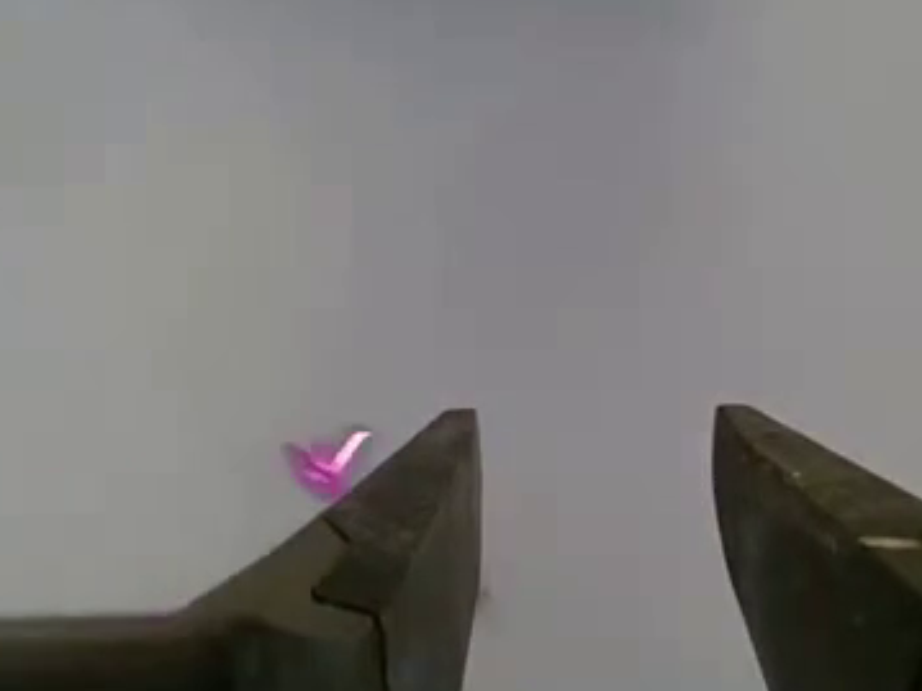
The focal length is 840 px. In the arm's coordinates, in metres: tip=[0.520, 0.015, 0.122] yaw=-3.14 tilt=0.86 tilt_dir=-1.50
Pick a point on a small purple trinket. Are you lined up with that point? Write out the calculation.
Small purple trinket: at (327, 463)
Spot straight below the gripper: (594, 612)
Gap right in the picture ≈ -0.072 m
Gap up in the picture ≈ 0.039 m
Picture right, in the arm's axes = (cos(yaw), sin(yaw)) = (cos(-3.14), sin(-3.14)) = (-1.000, -0.002)
Picture up, in the arm's axes = (-sin(yaw), cos(yaw)) = (0.002, -1.000)
Move = gap right × picture right + gap up × picture up = -0.072 × (-1.000, -0.002) + 0.039 × (0.002, -1.000) = (0.072, -0.039) m
New position = tip + move = (0.520, 0.015) + (0.072, -0.039) = (0.592, -0.024) m
Distance to move = √(0.072² + (-0.039)²) = 0.082 m
Lined up (within 0.02 m)? 0.082 ≥ 0.02, so no
